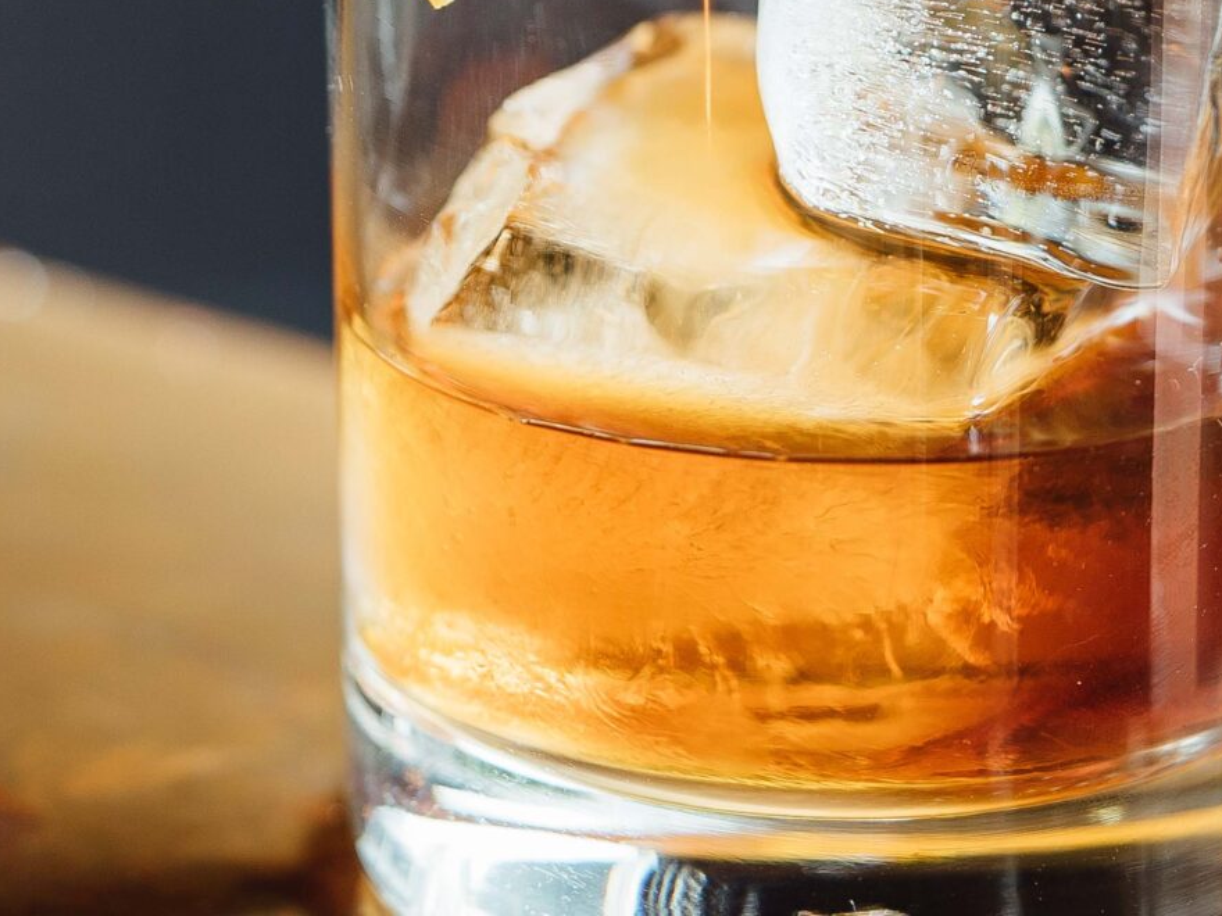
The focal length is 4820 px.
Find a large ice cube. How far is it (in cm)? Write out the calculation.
Position in the image: (701, 271)
Edge pixels: (453, 193), (1035, 378)
Span in pixels = sqrt((1035 - 453)^2 + (378 - 193)^2) = 611 px
Real span ≈ 4.9 cm
Depth = focal length * real span / span in pixels = 4820 * 4.9 / 611 = 38.7 cm
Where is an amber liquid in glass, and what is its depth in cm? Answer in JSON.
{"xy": [847, 523], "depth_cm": 37.2}
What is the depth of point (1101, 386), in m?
0.371
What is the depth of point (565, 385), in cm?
38.3
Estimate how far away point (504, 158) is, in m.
0.392
